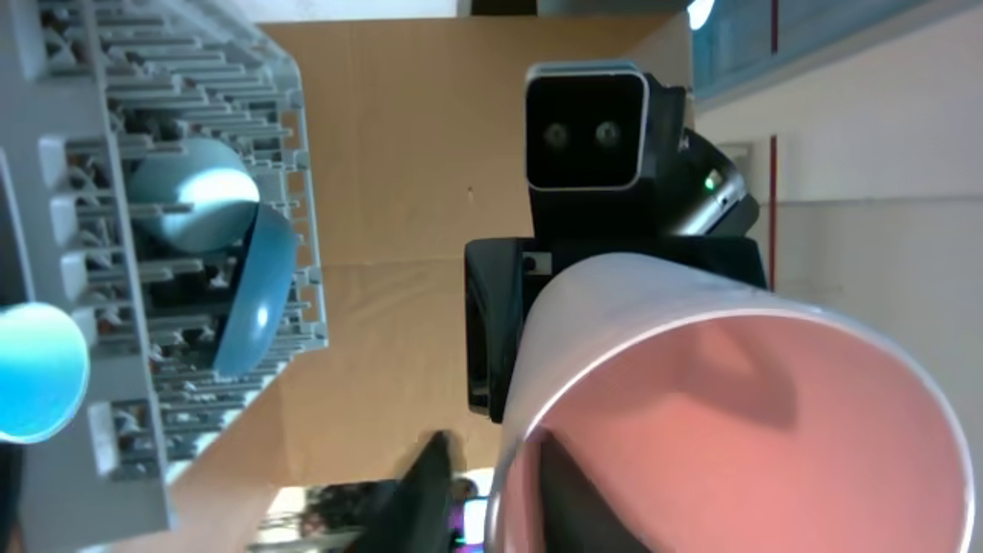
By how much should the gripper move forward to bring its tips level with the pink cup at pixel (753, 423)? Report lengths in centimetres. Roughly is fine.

~2 cm

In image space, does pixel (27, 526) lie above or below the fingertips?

below

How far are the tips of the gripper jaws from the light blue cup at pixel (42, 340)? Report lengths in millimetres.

~349 mm

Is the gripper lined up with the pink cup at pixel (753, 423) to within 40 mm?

no

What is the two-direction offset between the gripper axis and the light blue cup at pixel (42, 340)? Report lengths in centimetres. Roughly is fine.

left: 28 cm; down: 10 cm

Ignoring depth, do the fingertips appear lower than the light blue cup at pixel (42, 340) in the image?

yes

